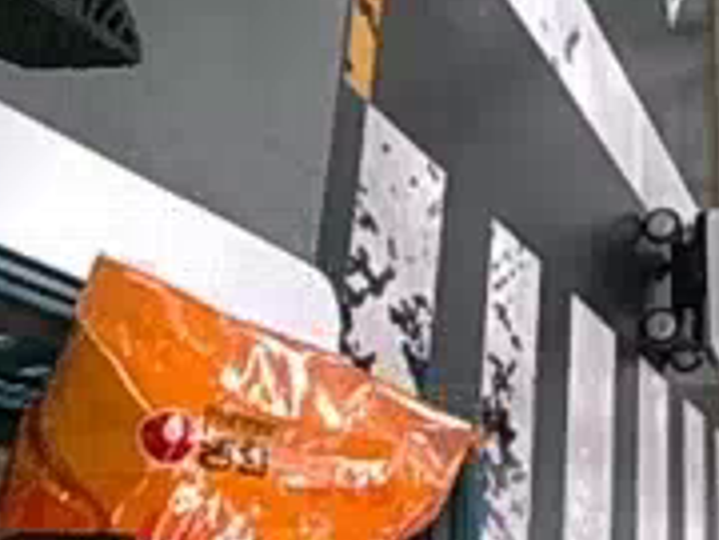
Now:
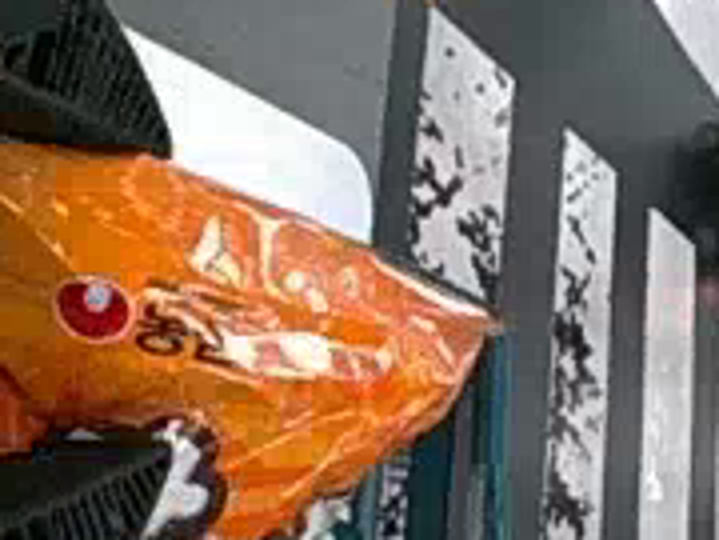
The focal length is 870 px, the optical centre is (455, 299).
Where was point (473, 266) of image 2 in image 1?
[403, 353]
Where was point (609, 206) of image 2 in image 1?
[533, 294]
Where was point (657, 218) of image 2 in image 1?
[578, 305]
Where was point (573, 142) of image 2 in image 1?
[499, 232]
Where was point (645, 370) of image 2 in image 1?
[567, 454]
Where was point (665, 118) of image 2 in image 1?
[584, 208]
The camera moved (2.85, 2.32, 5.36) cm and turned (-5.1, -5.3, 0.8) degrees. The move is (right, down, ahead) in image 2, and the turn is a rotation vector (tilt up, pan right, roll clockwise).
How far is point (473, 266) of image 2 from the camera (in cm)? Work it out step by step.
In image 1: (403, 353)
Lens distortion: small
With the camera's turn undone = (403, 353) rotated by (5.1, 5.3, -0.8) degrees = (484, 276)
Shift in x = 484 - 473 = 11 px
Pixels from centre = 484 - 455 = 29 px
Depth = (focal length * move right - pixels from centre * move ahead) / shift = (870 * 2.85 - 29 * 5.36) / 11 = (2479.5 - 155.44) / 11 = 2324.06 / 11 = 211.3 cm
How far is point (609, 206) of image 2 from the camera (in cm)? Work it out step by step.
In image 1: (533, 294)
Lens distortion: small
With the camera's turn undone = (533, 294) rotated by (5.1, 5.3, -0.8) degrees = (615, 214)
Shift in y = 214 - 206 = 8 px, too small to triangulate
Depth ~ 287.0 cm
